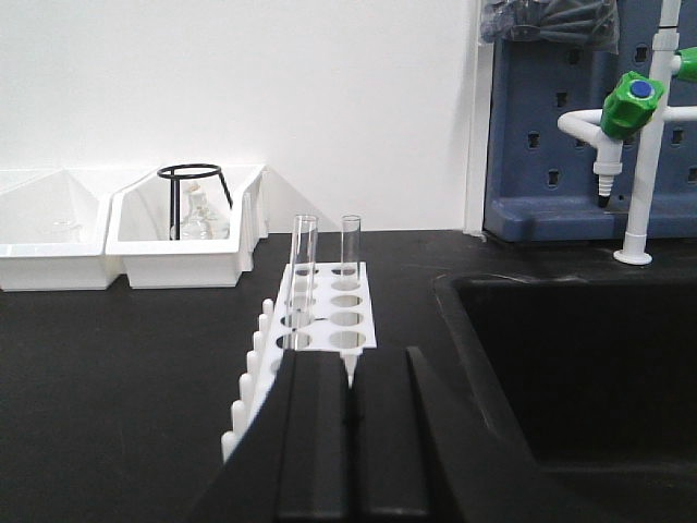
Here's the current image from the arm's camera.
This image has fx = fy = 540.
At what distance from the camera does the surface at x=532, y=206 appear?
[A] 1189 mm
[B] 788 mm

[B]

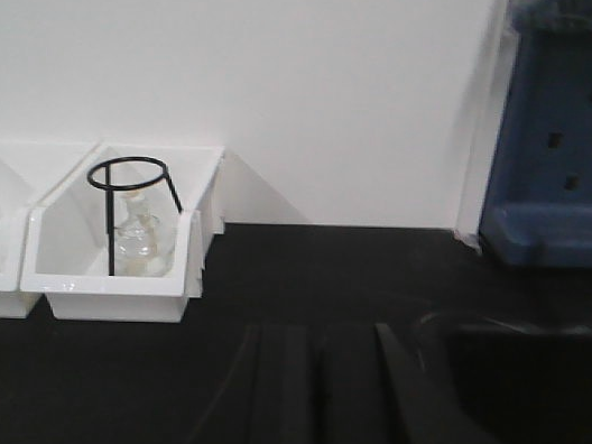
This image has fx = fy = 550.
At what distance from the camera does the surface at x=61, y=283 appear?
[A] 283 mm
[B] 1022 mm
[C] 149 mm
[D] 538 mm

[D]

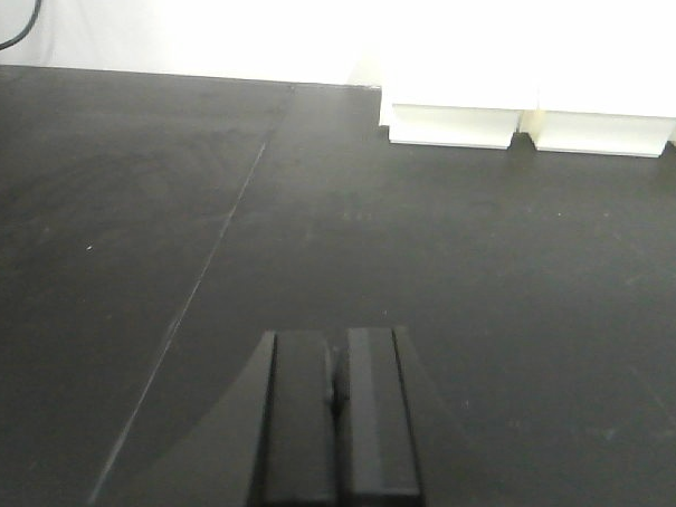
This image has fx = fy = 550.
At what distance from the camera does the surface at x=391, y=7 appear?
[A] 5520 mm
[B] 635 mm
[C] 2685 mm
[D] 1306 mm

[B]

